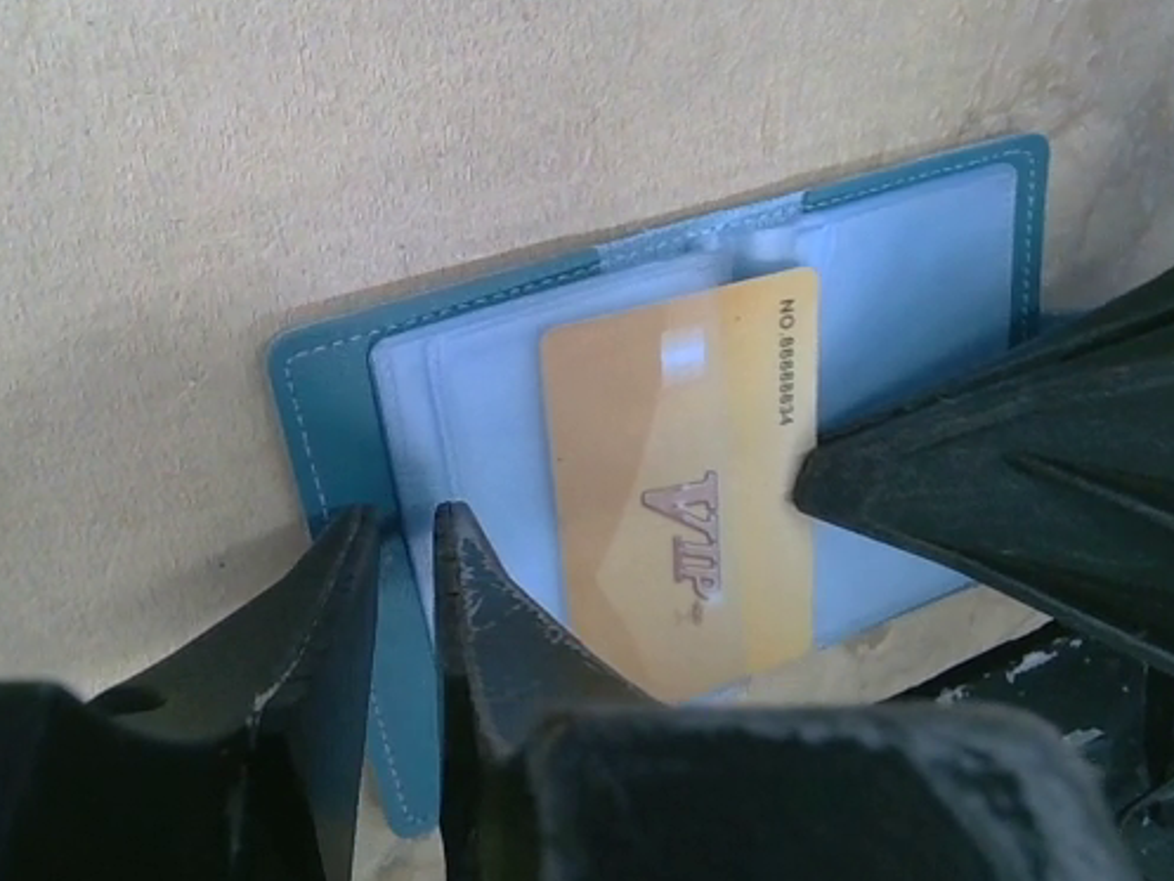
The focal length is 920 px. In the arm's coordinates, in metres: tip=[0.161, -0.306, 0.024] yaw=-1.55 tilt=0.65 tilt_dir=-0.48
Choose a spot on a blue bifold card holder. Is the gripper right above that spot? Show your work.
Blue bifold card holder: at (409, 397)
Where the gripper would land: (391, 506)
Offset right in the picture ~ 0.002 m
Offset up in the picture ~ 0.019 m
Picture right, in the arm's axes = (cos(yaw), sin(yaw)) = (cos(-1.55), sin(-1.55)) = (0.021, -1.000)
Picture up, in the arm's axes = (-sin(yaw), cos(yaw)) = (1.000, 0.021)
Move = offset right * picture right + offset up * picture up = 0.002 * (0.021, -1.000) + 0.019 * (1.000, 0.021) = (0.019, -0.002) m
New position = tip + move = (0.161, -0.306) + (0.019, -0.002) = (0.180, -0.308) m
Distance to move = sqrt(0.019**2 + (-0.002)**2) = 0.019 m
Lined up (within 0.02 m)? 0.019 < 0.02, so yes
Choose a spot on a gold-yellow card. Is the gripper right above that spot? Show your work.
Gold-yellow card: at (676, 402)
Where the gripper would land: (391, 506)
Offset right in the picture ~ 0.052 m
Offset up in the picture ~ 0.014 m
Picture right, in the arm's axes = (cos(yaw), sin(yaw)) = (cos(-1.55), sin(-1.55)) = (0.021, -1.000)
Picture up, in the arm's axes = (-sin(yaw), cos(yaw)) = (1.000, 0.021)
Move = offset right * picture right + offset up * picture up = 0.052 * (0.021, -1.000) + 0.014 * (1.000, 0.021) = (0.015, -0.052) m
New position = tip + move = (0.161, -0.306) + (0.015, -0.052) = (0.176, -0.358) m
Distance to move = sqrt(0.015**2 + (-0.052)**2) = 0.054 m
Lined up (within 0.02 m)? 0.054 >= 0.02, so no
